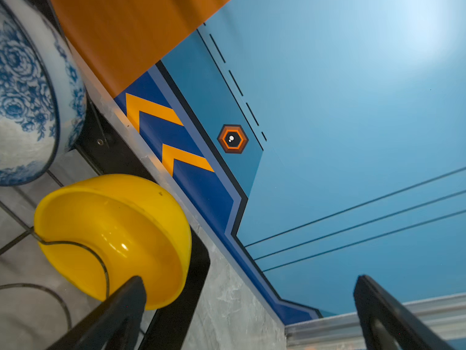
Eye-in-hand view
Q: From which side should air be blown at the blue-white floral bowl at (25,84) to move it toward the photo's middle, left or right?
A: left
Q: Measured horizontally, which side edge of the photo is a longer distance from the plain yellow round bowl at (114,213): right or left?
A: right
Q: Suppose the blue-white floral bowl at (25,84) gets bumped rightward in the photo. Does that move it toward the centre?
A: yes
